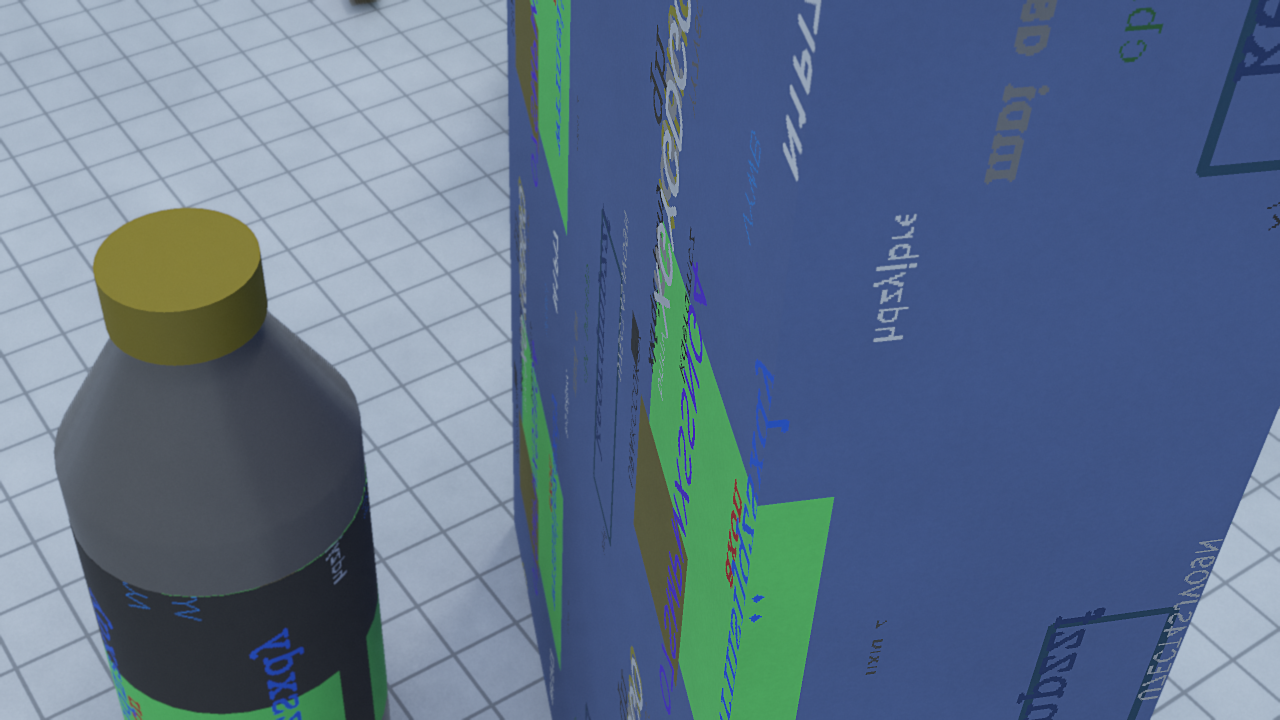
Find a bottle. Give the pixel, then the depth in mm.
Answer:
[219,490], 323 mm

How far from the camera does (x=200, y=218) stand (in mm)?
324

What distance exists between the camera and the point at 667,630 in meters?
0.244

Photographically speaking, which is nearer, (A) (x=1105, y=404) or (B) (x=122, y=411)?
(A) (x=1105, y=404)

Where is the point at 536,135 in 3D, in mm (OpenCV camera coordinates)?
(-20, -43, 332)

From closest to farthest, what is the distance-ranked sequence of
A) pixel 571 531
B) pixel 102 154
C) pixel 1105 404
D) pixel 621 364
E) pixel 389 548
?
pixel 1105 404 < pixel 621 364 < pixel 571 531 < pixel 389 548 < pixel 102 154

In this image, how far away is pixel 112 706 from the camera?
16.56 inches

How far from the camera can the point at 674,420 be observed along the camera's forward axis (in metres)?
0.222

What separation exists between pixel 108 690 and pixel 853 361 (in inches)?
12.12

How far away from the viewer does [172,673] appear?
35.2 centimetres

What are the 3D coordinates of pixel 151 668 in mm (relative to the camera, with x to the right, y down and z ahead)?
(-101, 63, 354)

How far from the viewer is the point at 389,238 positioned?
556 mm

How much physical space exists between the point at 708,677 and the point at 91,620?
10.58 inches

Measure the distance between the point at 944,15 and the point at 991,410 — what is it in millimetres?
50

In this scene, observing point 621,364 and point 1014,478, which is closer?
point 1014,478

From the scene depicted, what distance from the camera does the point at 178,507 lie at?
1.058 feet

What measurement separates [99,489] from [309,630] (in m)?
0.054

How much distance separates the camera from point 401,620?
0.444 metres
